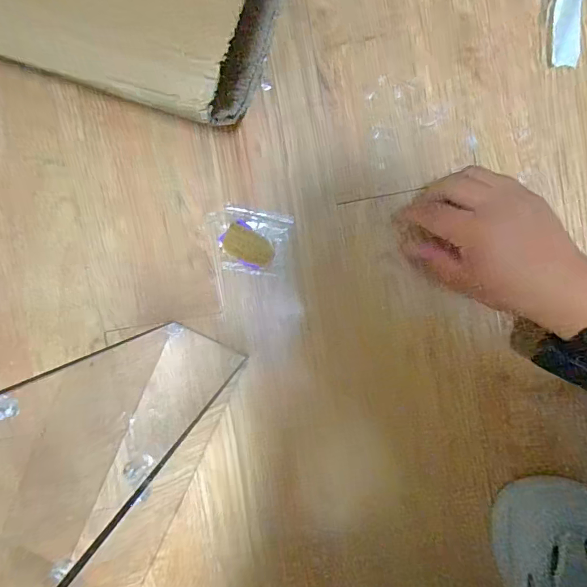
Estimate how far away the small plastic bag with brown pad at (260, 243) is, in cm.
40.5
